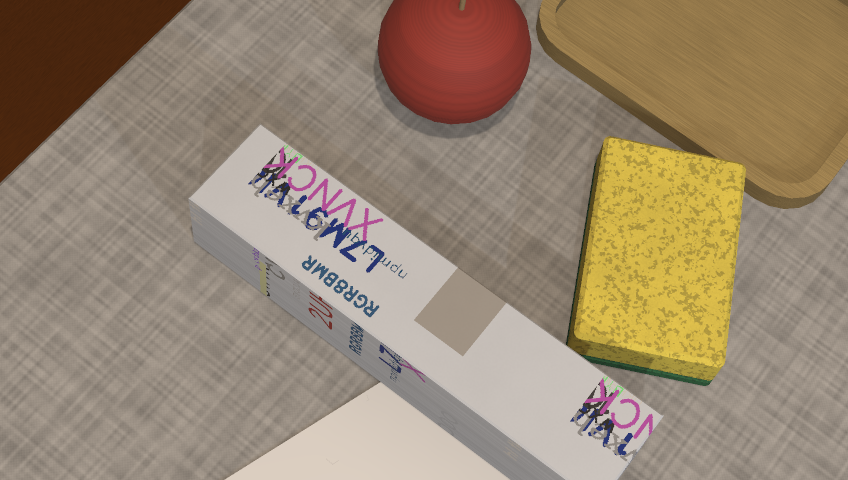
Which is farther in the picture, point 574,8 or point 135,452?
point 574,8

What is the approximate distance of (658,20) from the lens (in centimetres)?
72.2

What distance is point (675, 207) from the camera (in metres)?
0.654

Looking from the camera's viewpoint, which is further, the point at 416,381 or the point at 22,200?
the point at 22,200

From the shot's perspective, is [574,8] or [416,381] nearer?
[416,381]

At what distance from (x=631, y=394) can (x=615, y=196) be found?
0.099 metres

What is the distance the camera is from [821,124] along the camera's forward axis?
2.312 ft

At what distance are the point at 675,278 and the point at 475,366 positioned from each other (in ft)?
0.335

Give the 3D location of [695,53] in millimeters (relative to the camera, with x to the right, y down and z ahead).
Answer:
(129, -88, 716)

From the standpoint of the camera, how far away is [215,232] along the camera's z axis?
62.8 centimetres

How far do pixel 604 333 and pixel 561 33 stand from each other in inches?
6.18

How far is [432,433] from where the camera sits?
2.060ft

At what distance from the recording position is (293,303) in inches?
24.86

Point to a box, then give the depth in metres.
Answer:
(415, 318), 0.602 metres

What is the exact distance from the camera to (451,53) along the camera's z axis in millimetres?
640

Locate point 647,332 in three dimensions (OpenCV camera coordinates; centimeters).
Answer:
(9.3, 3.8, 62.8)

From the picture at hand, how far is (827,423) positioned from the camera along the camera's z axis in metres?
0.645

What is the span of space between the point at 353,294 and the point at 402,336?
0.026 m
